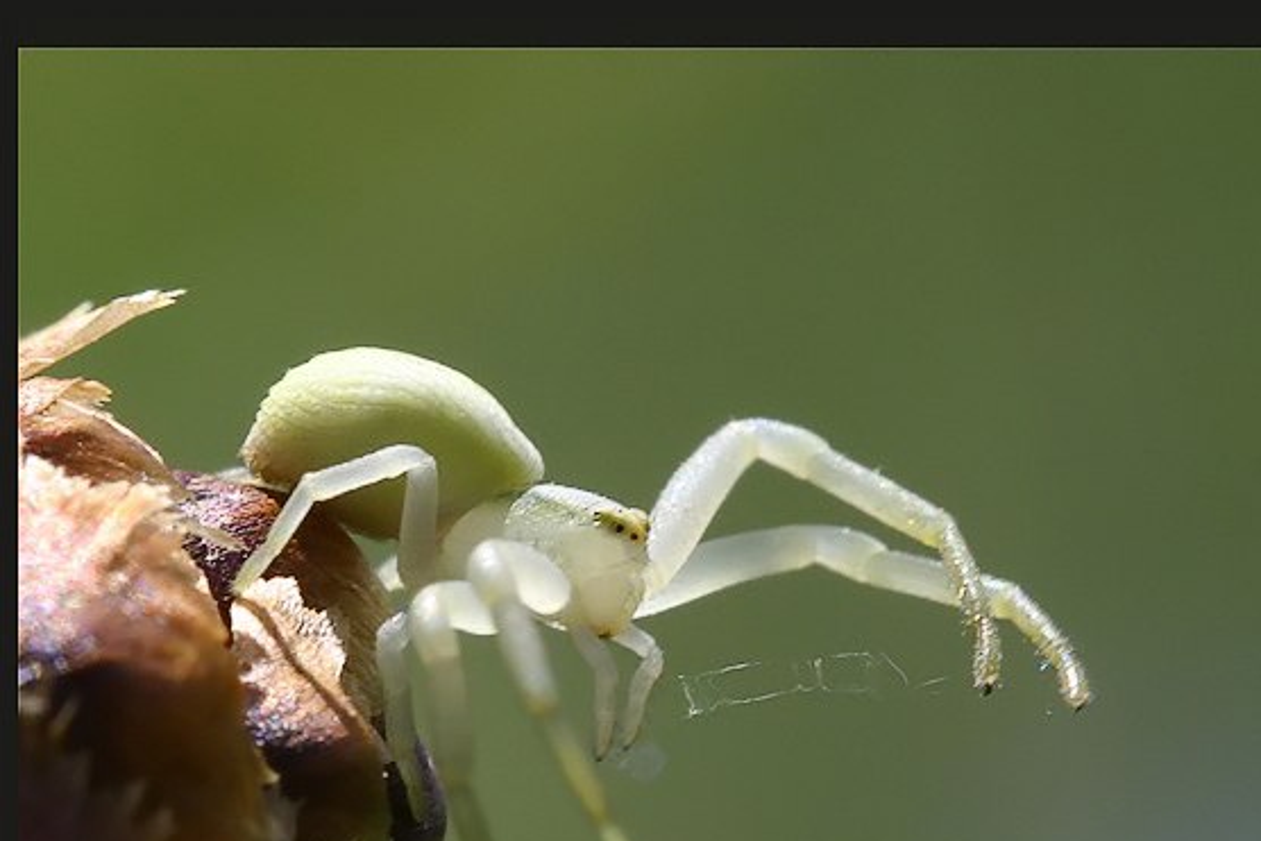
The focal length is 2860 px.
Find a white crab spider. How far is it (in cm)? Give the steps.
Position in the image: (568, 558)
Endpoints: (282, 511), (1064, 640)
Apparent span = sqrt((1064 - 282)**2 + (640 - 511)**2) = 793 px
Real span ~ 1.8 cm
Distance from the camera = focal length * real span / apparent span = 2860 * 1.8 / 793 = 6.5 cm
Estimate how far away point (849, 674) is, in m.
0.064
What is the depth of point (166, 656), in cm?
5.0
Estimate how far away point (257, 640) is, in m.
0.053
